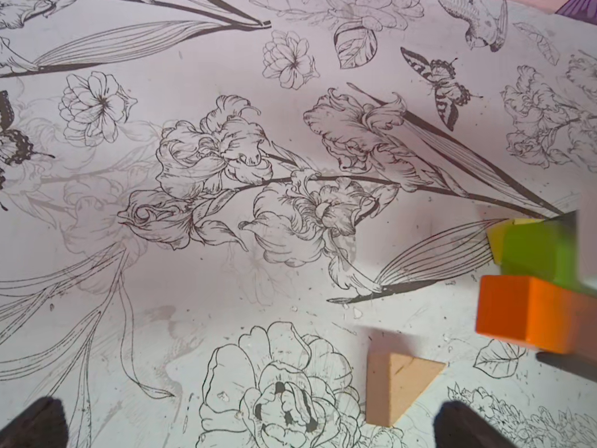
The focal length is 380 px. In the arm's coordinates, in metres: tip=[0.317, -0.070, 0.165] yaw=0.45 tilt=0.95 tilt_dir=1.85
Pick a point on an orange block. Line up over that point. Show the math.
Orange block: at (534, 314)
Where the gripper would land: (195, 413)
Gap right in the picture ≈ 0.145 m
Gap up in the picture ≈ 0.039 m
Picture right, in the arm's axes = (cos(yaw), sin(yaw)) = (cos(0.45), sin(0.45)) = (0.900, 0.435)
Picture up, in the arm's axes = (-sin(yaw), cos(yaw)) = (-0.435, 0.900)
Move = gap right × picture right + gap up × picture up = 0.145 × (0.900, 0.435) + 0.039 × (-0.435, 0.900) = (0.114, 0.098) m
Goal = tip + move = (0.317, -0.070) + (0.114, 0.098) = (0.431, 0.028) m
Distance to move = √(0.114² + 0.098²) = 0.150 m
Lined up already (within 0.02 m)? 0.150 ≥ 0.02, so no
